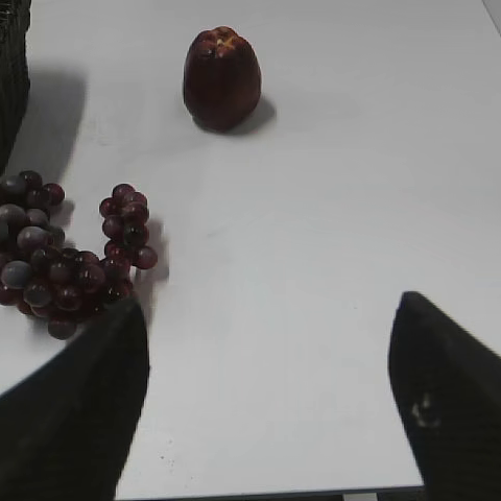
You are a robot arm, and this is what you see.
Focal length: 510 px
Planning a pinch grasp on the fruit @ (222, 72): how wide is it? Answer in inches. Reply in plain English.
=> 3 inches wide.
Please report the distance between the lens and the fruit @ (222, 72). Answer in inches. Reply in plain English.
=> The depth is 18 inches.
